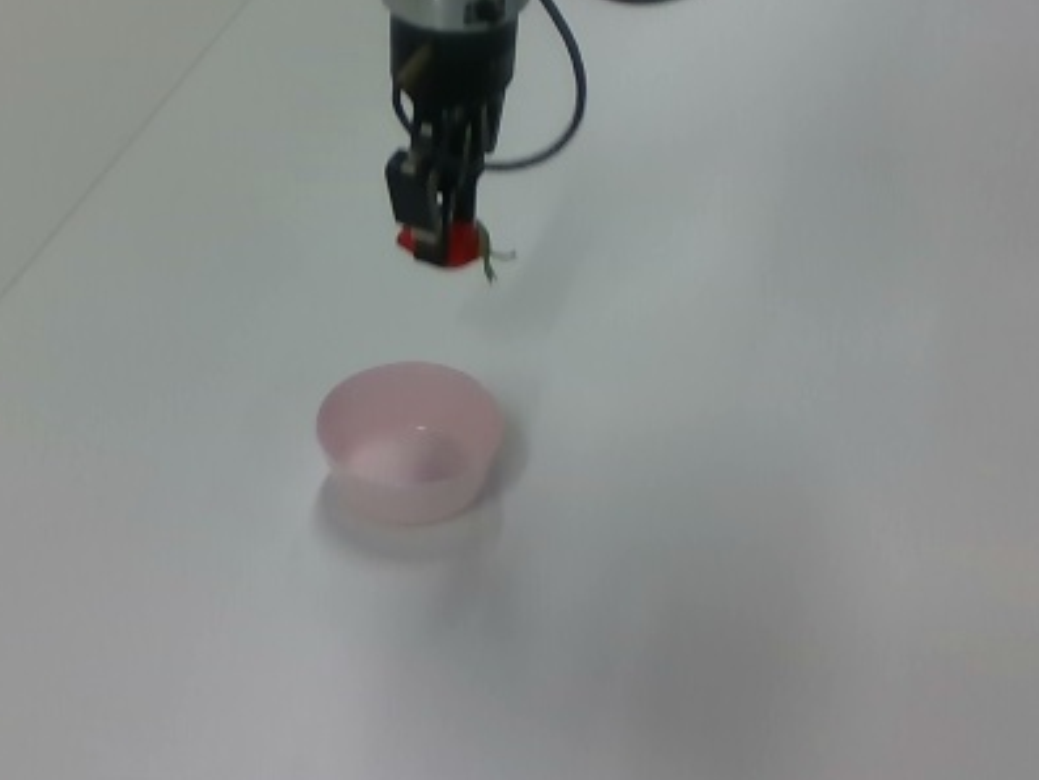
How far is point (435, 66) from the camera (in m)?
0.91
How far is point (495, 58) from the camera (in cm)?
91.1
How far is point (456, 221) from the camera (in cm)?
104.3
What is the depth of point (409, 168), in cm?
92.4
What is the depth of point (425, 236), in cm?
99.2
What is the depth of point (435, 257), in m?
1.00
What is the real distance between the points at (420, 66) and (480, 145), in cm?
9.7
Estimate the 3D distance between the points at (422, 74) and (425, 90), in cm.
1.0
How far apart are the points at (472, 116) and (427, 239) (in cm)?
8.1
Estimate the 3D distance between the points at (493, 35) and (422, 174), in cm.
8.8
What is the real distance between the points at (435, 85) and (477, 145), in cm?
8.8
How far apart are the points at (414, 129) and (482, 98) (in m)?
0.04
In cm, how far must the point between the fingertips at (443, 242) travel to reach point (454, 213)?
2.3
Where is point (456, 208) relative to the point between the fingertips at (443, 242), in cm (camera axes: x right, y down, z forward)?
0.9, -2.2, 0.6
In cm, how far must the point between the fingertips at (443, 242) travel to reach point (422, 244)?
3.9
